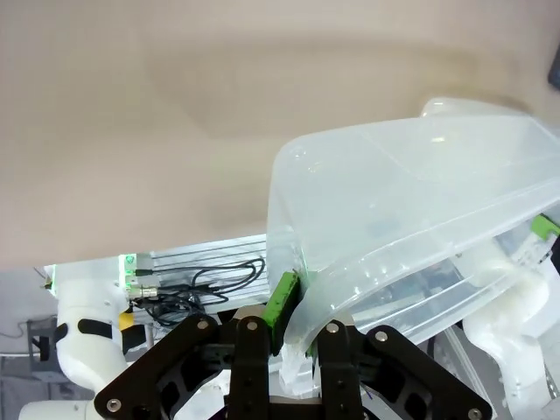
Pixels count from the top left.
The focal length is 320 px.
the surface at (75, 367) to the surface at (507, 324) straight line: 32 inches
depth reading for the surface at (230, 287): 30 inches
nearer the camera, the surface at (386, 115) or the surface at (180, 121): the surface at (180, 121)
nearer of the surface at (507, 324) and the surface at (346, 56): the surface at (346, 56)
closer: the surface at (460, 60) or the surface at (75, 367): the surface at (460, 60)
